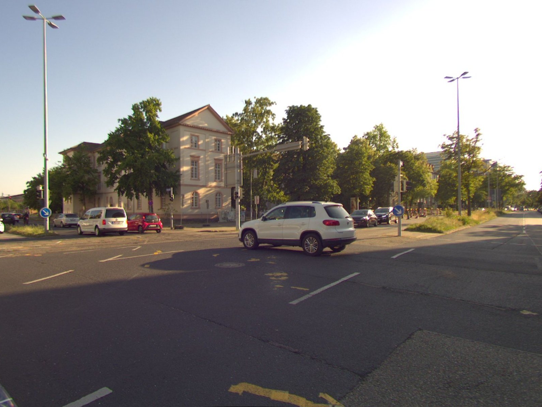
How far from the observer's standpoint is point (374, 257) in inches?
395

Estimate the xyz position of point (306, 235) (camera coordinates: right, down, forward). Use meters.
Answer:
(1.08, 0.97, 10.55)

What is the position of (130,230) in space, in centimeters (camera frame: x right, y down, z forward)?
(-879, 165, 2060)

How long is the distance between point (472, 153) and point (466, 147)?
1.03 meters

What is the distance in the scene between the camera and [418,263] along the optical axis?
9.07 m

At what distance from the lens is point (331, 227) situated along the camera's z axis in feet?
32.8

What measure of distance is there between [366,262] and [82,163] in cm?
6192

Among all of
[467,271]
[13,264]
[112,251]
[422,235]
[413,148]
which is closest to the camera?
[467,271]

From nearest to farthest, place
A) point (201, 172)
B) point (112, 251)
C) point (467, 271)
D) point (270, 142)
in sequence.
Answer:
1. point (467, 271)
2. point (112, 251)
3. point (201, 172)
4. point (270, 142)

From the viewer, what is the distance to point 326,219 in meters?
10.2

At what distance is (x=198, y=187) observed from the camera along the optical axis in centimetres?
4537

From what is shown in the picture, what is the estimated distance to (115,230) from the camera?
1986cm

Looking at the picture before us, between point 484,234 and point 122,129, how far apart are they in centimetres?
3885

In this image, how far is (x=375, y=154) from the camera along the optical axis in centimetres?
7552

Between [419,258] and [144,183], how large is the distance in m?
34.0

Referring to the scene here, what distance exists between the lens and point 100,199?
5995cm

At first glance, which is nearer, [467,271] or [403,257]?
[467,271]

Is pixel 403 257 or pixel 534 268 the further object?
pixel 403 257

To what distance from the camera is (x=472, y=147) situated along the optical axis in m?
37.1

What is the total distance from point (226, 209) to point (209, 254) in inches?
1522

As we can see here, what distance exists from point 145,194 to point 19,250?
31.2m

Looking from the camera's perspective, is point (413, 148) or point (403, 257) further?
point (413, 148)

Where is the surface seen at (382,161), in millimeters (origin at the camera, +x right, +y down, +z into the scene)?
(25353, -9243, 79282)
